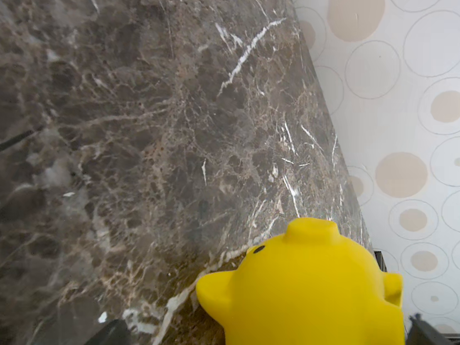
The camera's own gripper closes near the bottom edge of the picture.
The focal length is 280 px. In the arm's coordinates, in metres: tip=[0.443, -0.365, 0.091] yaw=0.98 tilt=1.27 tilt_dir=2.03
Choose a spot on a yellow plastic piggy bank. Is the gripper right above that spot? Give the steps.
Yellow plastic piggy bank: at (306, 308)
Spot straight below the gripper: (132, 337)
Error right in the picture ≈ 0.034 m
Error up in the picture ≈ 0.011 m
Picture right, in the arm's axes = (cos(yaw), sin(yaw)) = (cos(0.98), sin(0.98)) = (0.557, 0.830)
Picture up, in the arm's axes = (-sin(yaw), cos(yaw)) = (-0.830, 0.557)
Move = error right × picture right + error up × picture up = 0.034 × (0.557, 0.830) + 0.011 × (-0.830, 0.557) = (0.010, 0.034) m
Goal = tip + move = (0.443, -0.365) + (0.010, 0.034) = (0.453, -0.331) m
Length of the move = √(0.010² + 0.034²) = 0.035 m
Lined up (within 0.02 m)? 0.035 ≥ 0.02, so no
